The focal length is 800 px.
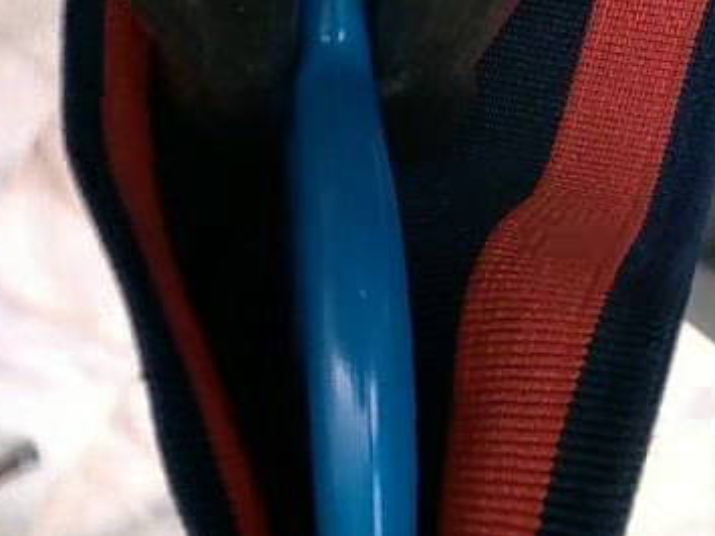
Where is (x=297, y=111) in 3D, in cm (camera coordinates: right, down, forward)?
(-0.6, -1.5, 7.4)

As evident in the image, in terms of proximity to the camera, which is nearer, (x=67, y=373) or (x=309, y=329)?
(x=309, y=329)

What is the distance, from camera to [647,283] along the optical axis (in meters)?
0.09

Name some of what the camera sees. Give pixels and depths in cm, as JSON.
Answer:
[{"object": "red-striped collar", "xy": [552, 234], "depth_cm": 9.2}]

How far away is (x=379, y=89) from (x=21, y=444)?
3.399ft

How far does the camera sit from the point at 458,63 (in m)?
0.08

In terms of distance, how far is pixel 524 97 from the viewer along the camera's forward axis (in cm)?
10.1

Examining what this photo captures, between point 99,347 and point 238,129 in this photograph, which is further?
point 99,347

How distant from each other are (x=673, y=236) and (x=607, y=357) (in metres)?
0.02

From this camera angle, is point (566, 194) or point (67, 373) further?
point (67, 373)

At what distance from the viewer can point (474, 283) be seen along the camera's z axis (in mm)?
91

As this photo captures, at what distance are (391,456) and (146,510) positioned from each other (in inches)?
41.39

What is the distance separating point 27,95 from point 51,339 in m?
0.29

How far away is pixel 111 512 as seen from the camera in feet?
3.42

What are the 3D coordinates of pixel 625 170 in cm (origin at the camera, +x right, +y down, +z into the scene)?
(3.1, -1.2, 9.7)

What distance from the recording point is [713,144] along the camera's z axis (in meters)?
0.10

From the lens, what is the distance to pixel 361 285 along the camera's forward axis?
73 millimetres

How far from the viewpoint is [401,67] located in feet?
0.25
